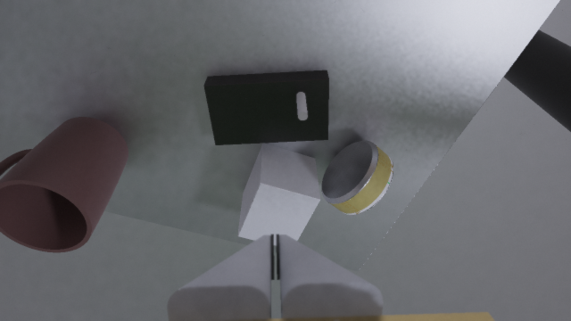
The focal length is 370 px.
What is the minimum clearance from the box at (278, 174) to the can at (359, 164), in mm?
10
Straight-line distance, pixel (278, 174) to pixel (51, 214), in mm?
254
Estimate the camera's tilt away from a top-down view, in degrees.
36
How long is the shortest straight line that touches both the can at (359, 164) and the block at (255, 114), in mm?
33
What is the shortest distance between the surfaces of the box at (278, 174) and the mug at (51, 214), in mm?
146
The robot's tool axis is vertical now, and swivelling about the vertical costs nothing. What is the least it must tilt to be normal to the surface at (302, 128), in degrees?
0
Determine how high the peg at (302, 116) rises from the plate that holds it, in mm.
44
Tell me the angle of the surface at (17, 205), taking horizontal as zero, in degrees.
89
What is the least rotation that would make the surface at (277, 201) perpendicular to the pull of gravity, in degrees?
0
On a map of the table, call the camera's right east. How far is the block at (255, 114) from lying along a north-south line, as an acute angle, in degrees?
88
